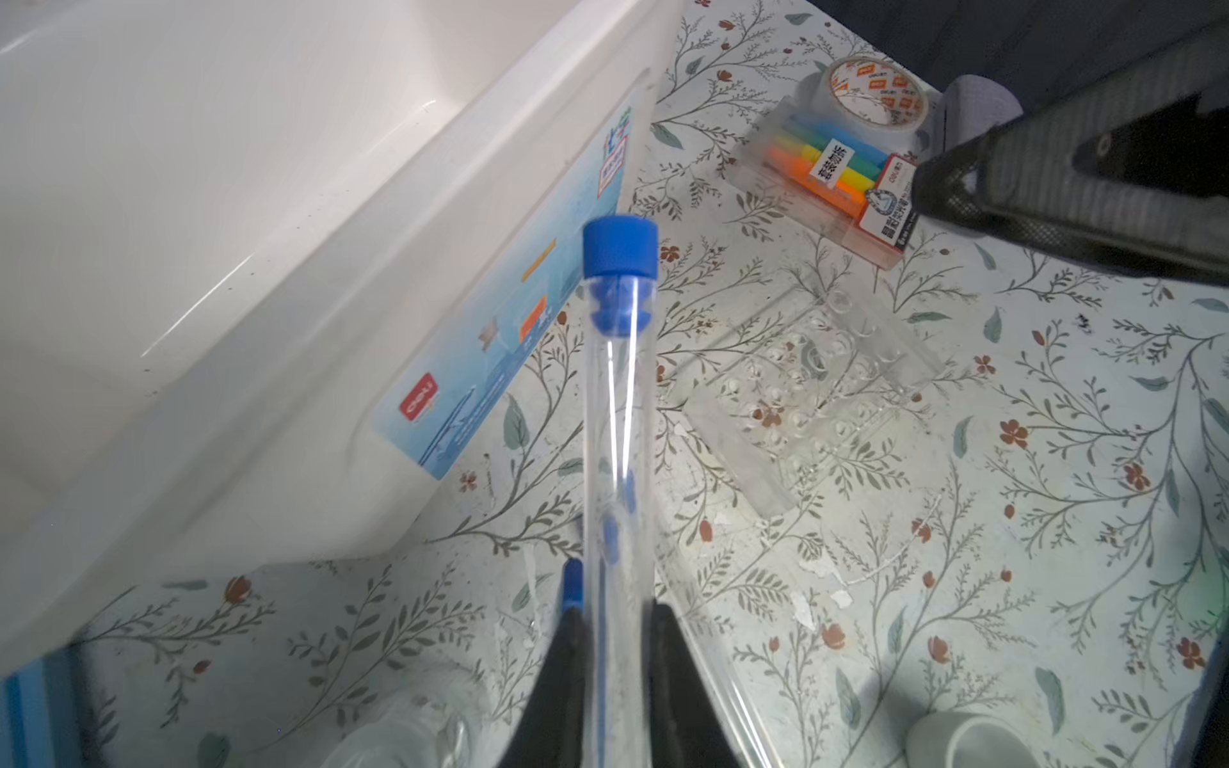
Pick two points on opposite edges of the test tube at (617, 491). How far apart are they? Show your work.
Actual size: about 1.3 cm
Edge pixels: (585, 491), (650, 492)
Size in pixels = sqrt((650 - 585)^2 + (492 - 491)^2) = 65 px
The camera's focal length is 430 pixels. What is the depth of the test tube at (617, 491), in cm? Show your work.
Depth = focal length * actual size / size in pixels = 430 * 1.3 / 65 = 8.6 cm
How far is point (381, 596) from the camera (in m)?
0.214
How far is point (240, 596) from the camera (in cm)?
20.9
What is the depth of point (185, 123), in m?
0.223
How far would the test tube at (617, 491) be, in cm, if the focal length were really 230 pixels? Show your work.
Depth = focal length * actual size / size in pixels = 230 * 1.3 / 65 = 4.6 cm
